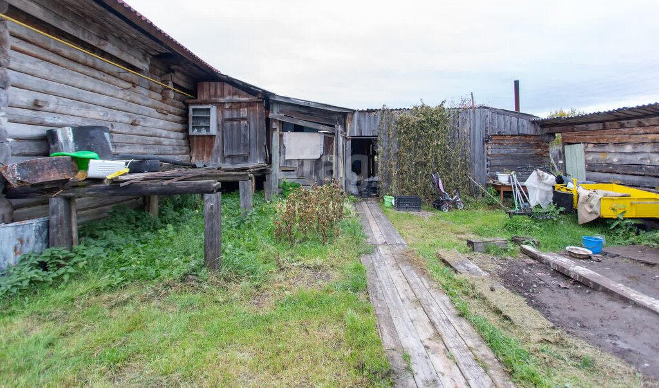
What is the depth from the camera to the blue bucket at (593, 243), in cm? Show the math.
Opposite edges: (582, 241), (604, 241)
Physical size parallel to the image plane ≈ 36.3 cm
Size in pixels = 604 - 582 = 22 px
Focal length ≈ 320 px
Distance from the camera = focal length · physical size / size in pixels = 320 · 36.3 / 22 = 528.0 cm
